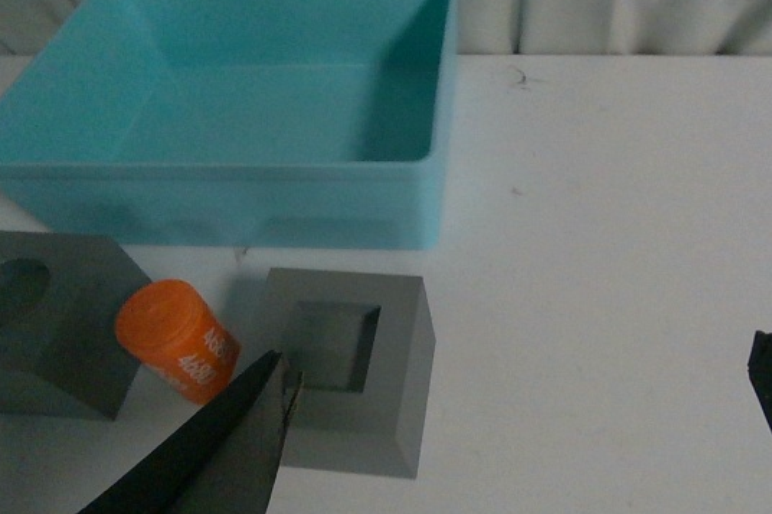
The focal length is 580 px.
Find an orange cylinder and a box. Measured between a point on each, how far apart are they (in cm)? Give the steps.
Orange cylinder: at (166, 324), depth ≈ 29.9 cm
Box: at (310, 144), depth ≈ 48.4 cm
Offset across the image ≈ 12.5 cm
Depth offset = 48.4 - 29.9 = 18.5 cm
Distance = √(offset across the image² + depth offset²) = √(12.5² + 18.5²) = 22.3 cm
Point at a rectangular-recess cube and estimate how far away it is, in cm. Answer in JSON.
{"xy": [355, 331], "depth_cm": 29.5}
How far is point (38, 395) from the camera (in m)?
0.322
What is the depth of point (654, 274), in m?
0.391
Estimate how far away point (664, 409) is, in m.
0.337
